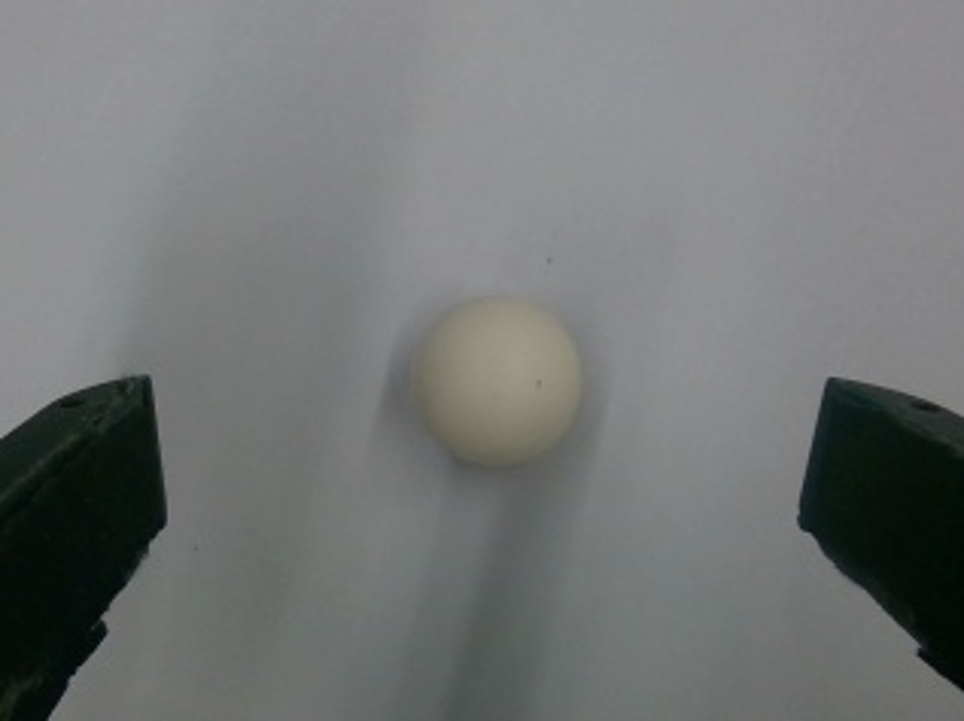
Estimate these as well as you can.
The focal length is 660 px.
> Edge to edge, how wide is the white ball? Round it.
Around 4 centimetres across.
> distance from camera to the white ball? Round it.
I'd estimate 14 centimetres.
